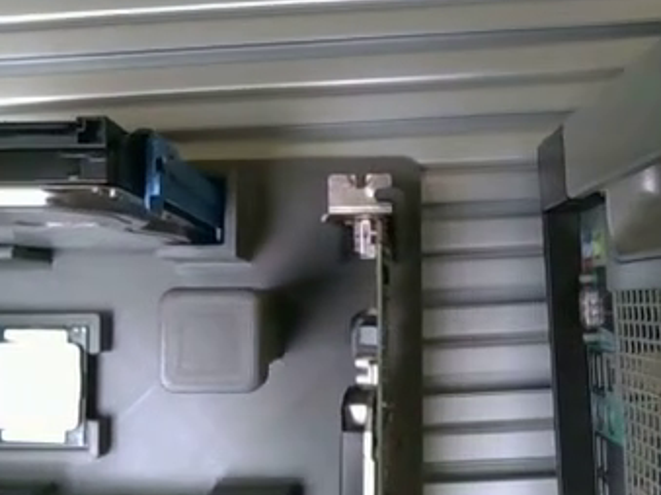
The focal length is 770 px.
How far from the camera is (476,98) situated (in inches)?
14.17

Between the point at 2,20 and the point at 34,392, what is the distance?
0.181 m

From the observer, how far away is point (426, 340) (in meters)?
0.354

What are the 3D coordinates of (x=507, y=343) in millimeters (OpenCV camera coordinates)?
(82, 45, 351)

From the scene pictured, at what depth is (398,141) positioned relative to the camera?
361 millimetres

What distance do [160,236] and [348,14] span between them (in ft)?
0.487

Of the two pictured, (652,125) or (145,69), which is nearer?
(652,125)

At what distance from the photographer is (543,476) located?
1.132ft

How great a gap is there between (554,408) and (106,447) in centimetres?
20.2

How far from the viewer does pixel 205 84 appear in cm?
36.8

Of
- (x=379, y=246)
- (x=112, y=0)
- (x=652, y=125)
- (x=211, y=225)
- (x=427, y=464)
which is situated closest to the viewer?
(x=652, y=125)

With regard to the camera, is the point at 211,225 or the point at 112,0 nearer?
the point at 211,225

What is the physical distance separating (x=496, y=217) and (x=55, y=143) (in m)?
0.211

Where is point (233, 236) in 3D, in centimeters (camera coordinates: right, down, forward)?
(-4.0, -0.4, 31.5)

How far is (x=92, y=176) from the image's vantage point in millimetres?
207

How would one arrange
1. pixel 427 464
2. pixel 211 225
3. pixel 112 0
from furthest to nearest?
pixel 112 0 > pixel 427 464 > pixel 211 225

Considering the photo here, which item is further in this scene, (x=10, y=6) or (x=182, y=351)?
(x=10, y=6)

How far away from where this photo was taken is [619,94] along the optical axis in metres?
0.234

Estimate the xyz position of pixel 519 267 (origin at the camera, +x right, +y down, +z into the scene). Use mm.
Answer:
(87, 10, 353)

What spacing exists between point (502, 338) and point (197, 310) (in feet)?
0.599

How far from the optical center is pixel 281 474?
1.138 ft

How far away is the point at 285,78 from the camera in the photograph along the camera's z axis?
1.202 feet

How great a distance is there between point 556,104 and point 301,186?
0.125 metres
